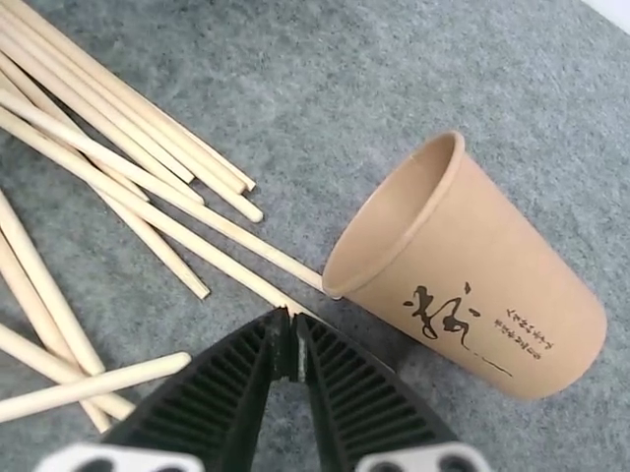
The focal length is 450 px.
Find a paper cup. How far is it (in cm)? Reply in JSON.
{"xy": [463, 284], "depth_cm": 12.3}
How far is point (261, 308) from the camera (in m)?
0.156
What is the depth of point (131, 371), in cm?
13.5
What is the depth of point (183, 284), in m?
0.151
